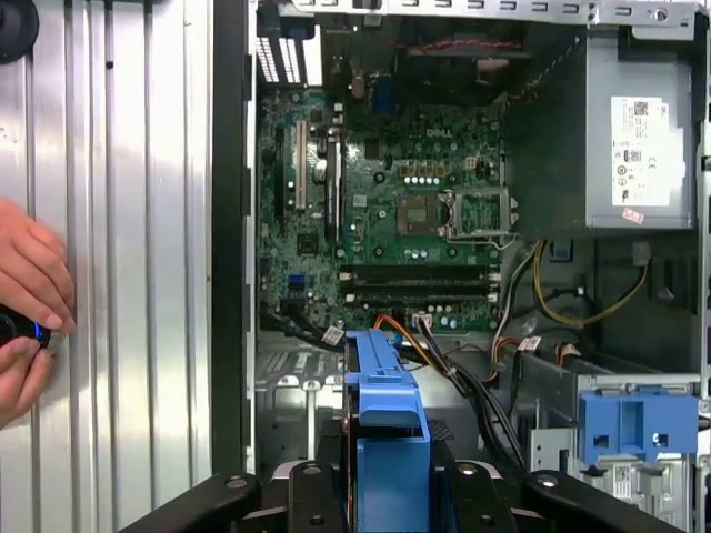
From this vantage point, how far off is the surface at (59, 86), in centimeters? Roughly 45.0 cm from the viewpoint.
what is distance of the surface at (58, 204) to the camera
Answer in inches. Depth: 17.7 in.
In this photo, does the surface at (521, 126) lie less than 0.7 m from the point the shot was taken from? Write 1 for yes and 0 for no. 1
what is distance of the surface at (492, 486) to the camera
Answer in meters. Its depth is about 0.103 m.
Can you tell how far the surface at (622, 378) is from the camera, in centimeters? Estimated at 30.3 cm.
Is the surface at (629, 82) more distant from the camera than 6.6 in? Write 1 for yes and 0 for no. 1
